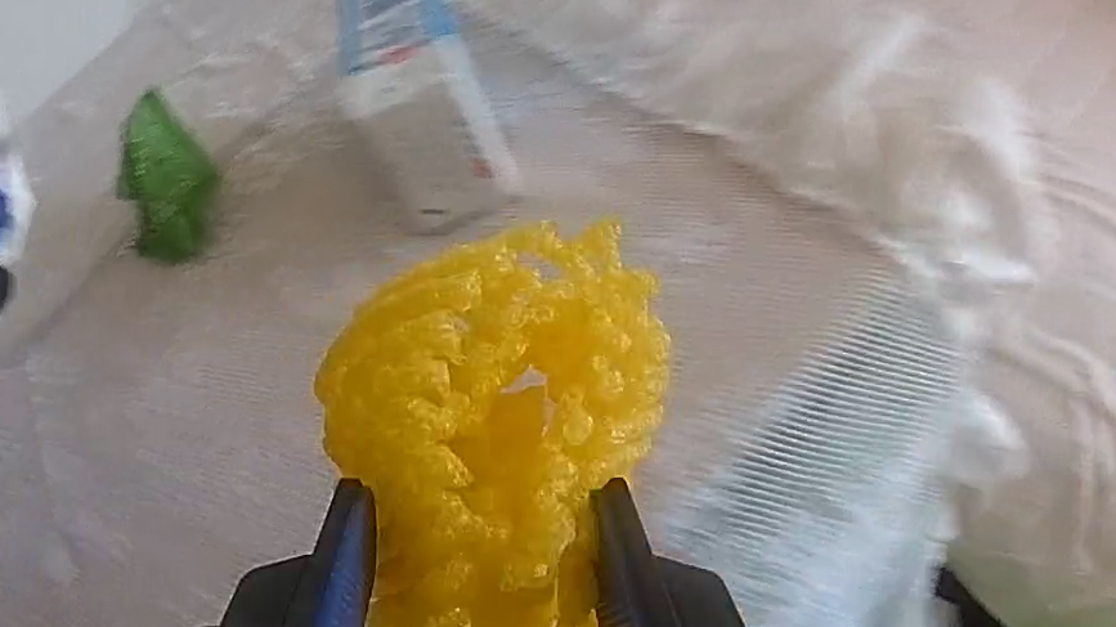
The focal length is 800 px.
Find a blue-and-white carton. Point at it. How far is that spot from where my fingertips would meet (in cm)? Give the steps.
Where the fingertips would meet: pixel (482, 525), depth ≈ 12.9 cm
Blue-and-white carton: pixel (426, 102), depth ≈ 26.5 cm
Ahead = object depth - fingertip depth = 26.5 - 12.9 = 13.6 cm
Right of the fingertips ≈ -1.8 cm
Down from the fingertips ≈ -10.6 cm
Total distance = √(ahead² + right² + down²) = √(13.6² + (-1.8)² + (-10.6)²) = 17.3 cm
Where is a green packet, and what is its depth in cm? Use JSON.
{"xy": [166, 179], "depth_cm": 35.3}
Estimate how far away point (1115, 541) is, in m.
0.395
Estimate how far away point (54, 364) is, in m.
0.355
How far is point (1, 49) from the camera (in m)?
0.535
